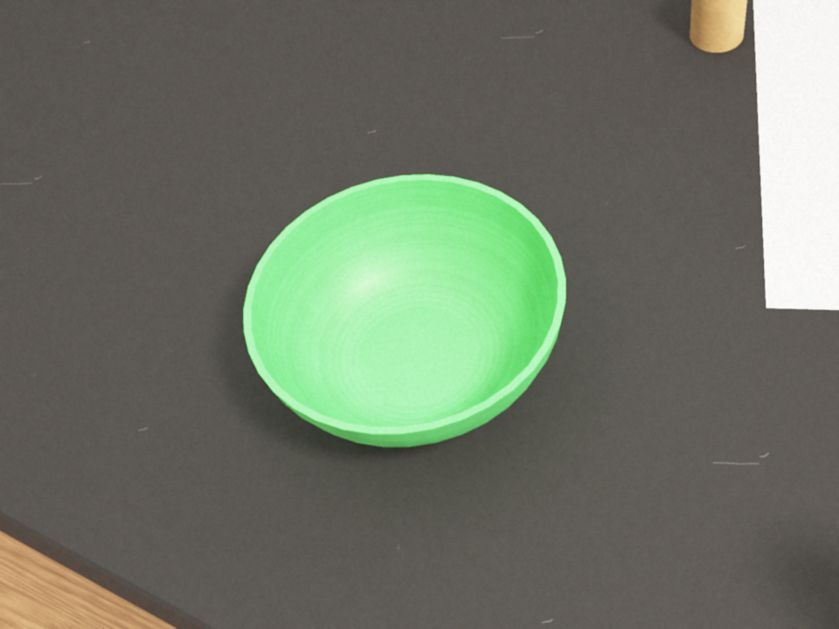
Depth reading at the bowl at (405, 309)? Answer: 53.2 centimetres.
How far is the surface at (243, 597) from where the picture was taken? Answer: 46.4 centimetres.
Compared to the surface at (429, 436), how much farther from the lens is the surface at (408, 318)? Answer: 8.1 centimetres.
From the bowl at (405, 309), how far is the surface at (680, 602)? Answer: 17.7 centimetres.
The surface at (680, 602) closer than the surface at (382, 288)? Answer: Yes.
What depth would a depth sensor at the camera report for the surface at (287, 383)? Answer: 48.8 centimetres.
